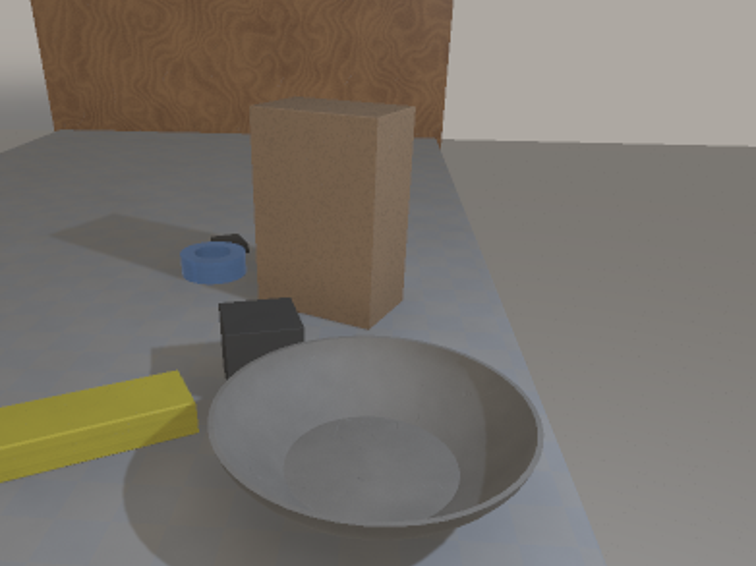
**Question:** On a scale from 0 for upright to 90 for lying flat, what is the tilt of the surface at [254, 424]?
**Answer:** About 48°.

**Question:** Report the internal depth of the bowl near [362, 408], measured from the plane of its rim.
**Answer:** About 0.034 m.

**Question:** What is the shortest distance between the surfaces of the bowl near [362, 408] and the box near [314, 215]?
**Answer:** About 0.088 m.

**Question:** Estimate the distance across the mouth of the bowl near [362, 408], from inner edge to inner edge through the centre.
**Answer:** About 0.150 m.

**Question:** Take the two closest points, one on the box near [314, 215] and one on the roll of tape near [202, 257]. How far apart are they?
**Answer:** About 0.043 m.

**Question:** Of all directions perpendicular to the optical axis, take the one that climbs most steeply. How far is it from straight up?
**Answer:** About 22°.

